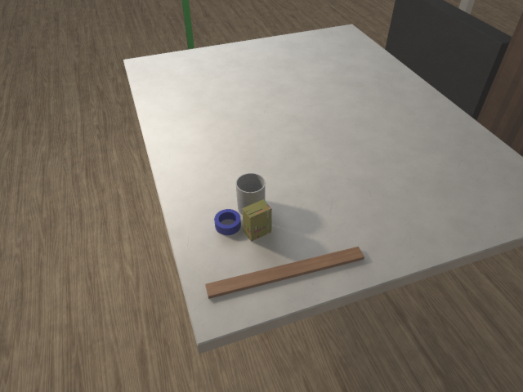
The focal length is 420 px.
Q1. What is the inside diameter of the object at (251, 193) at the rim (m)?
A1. 0.050

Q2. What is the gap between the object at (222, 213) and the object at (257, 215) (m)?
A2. 0.009

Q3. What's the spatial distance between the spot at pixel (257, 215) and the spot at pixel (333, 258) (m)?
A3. 0.148

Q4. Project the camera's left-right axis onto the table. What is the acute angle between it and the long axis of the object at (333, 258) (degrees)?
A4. 16

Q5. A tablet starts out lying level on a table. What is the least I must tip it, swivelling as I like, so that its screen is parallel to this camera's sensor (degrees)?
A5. 46

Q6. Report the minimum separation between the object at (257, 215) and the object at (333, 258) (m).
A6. 0.069

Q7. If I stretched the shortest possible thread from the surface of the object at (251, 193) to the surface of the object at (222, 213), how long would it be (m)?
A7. 0.012

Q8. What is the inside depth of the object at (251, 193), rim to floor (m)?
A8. 0.056

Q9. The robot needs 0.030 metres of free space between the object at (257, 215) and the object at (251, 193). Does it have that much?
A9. no

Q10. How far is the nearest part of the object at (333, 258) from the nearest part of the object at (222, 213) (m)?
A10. 0.094

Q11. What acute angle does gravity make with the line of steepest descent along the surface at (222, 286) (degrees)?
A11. 90

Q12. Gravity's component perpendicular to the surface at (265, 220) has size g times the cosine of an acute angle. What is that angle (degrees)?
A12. 90

